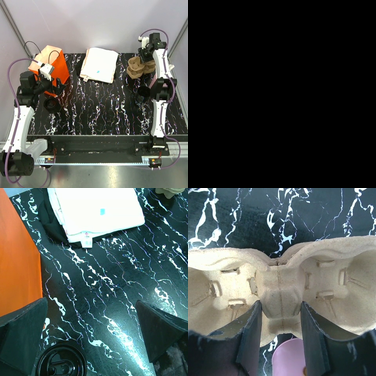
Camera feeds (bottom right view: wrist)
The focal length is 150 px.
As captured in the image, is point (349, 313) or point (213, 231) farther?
point (213, 231)

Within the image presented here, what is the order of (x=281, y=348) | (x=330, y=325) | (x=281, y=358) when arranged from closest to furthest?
(x=330, y=325)
(x=281, y=358)
(x=281, y=348)

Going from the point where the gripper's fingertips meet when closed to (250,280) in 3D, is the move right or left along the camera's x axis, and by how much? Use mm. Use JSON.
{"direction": "left", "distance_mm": 35}

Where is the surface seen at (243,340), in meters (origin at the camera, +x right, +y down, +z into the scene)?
(-0.018, 0.028, 0.073)

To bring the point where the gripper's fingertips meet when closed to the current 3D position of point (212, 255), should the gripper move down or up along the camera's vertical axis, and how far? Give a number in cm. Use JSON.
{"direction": "up", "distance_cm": 4.1}

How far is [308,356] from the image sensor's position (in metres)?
0.098

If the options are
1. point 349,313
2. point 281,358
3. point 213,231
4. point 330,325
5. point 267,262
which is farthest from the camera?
point 281,358

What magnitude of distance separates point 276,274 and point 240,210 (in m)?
0.161

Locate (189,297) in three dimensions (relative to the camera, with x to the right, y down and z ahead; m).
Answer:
(-0.089, 0.015, 0.146)

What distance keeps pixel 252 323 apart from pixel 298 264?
59mm

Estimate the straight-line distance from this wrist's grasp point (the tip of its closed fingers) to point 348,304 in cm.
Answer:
7.9

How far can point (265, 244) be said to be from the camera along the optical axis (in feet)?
0.823

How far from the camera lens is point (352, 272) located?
169mm

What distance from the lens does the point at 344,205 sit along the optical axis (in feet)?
0.800

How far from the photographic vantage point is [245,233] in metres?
0.244

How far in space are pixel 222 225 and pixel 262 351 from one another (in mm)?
242

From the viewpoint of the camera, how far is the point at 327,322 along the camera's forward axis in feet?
0.296

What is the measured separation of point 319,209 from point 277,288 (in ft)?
0.582

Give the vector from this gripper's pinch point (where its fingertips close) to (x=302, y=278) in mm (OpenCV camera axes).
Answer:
(20, -24, 3)

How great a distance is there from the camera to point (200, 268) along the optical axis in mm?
123

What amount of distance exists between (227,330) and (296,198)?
0.226 metres

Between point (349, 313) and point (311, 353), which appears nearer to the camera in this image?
point (311, 353)

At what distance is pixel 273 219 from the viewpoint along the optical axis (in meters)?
0.242

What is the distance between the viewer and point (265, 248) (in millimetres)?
252

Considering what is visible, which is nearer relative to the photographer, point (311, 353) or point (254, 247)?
point (311, 353)

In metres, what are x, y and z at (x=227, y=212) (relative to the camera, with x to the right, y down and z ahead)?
(-0.083, -0.107, 0.234)
